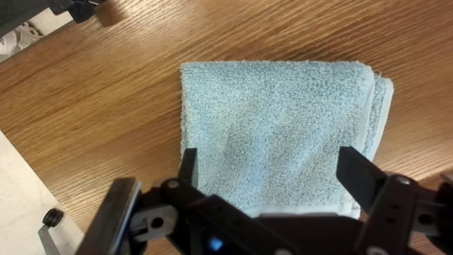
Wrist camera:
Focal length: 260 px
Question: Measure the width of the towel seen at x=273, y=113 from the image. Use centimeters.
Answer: About 18.3 cm.

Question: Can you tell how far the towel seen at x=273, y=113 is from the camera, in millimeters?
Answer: Looks like 226 mm.

